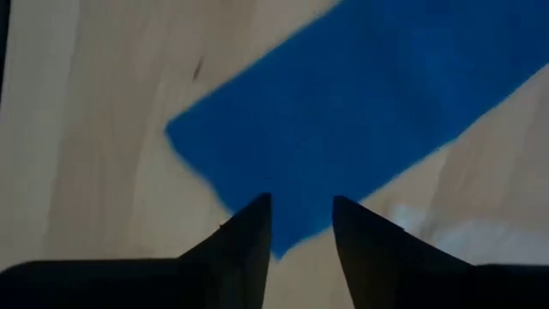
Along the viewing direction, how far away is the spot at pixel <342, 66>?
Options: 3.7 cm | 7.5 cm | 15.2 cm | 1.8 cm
15.2 cm

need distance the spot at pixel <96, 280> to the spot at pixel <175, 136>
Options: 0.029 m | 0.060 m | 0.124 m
0.124 m

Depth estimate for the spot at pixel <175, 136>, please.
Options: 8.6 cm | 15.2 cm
15.2 cm

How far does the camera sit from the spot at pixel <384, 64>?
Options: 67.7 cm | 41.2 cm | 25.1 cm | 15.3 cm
15.3 cm

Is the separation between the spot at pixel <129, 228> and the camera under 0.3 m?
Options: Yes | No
Yes

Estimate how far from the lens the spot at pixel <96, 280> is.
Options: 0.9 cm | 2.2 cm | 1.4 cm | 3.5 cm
3.5 cm

